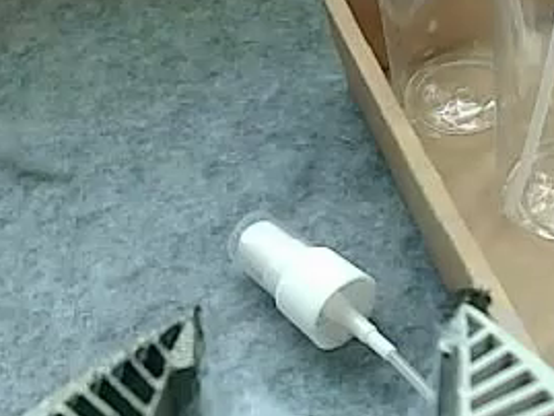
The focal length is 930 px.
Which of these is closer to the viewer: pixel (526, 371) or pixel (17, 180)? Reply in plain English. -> In the depth comparison of pixel (526, 371) and pixel (17, 180), the closer one is pixel (526, 371).
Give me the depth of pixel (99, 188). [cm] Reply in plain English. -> By my estimate, pixel (99, 188) is 30.5 centimeters from the camera.
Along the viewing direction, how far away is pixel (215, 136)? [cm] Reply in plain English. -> Pixel (215, 136) is at a depth of 30.9 centimeters.
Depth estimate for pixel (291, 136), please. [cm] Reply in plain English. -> Looking through the camera, pixel (291, 136) is about 30.2 centimeters away.
